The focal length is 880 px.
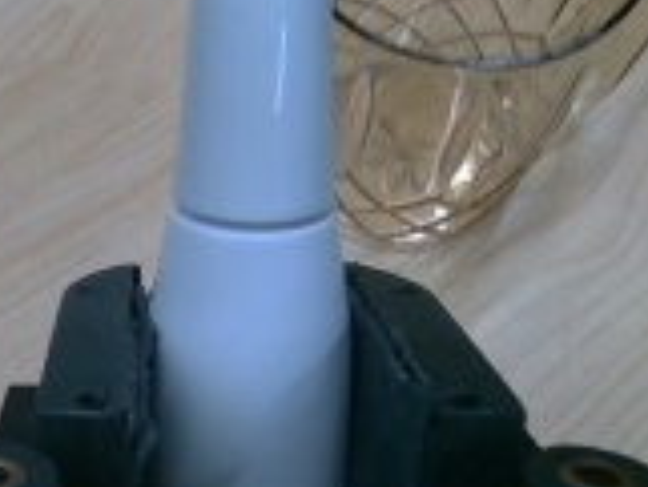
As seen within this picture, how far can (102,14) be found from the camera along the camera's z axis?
0.998 feet

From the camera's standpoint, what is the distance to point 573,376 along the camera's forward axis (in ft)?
0.866

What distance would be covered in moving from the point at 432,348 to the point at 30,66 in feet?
0.803

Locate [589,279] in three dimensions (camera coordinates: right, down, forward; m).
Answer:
(0.076, 0.011, 0.276)

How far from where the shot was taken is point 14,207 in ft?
0.895

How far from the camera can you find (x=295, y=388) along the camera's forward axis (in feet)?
0.301

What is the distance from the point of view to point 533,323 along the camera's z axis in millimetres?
269

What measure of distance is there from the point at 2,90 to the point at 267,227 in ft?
0.765

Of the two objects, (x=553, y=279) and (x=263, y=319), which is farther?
(x=553, y=279)

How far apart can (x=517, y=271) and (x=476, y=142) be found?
6.3 centimetres

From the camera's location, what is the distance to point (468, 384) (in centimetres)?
8.3

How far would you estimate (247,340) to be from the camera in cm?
8.9

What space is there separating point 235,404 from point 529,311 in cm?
19.2

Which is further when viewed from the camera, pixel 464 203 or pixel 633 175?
pixel 633 175

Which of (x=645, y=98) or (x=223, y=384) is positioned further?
(x=645, y=98)

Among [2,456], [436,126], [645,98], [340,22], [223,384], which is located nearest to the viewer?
[2,456]

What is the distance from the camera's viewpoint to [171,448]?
9.3cm

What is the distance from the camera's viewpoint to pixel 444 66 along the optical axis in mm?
196

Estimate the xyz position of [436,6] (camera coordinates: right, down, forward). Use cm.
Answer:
(3.2, -7.2, 28.1)

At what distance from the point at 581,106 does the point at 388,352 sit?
0.227 meters

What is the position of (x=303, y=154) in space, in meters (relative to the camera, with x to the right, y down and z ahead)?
(-0.002, -0.009, 0.088)

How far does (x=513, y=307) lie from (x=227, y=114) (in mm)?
198

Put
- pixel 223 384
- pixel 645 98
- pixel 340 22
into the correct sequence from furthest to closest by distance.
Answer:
pixel 645 98 → pixel 340 22 → pixel 223 384
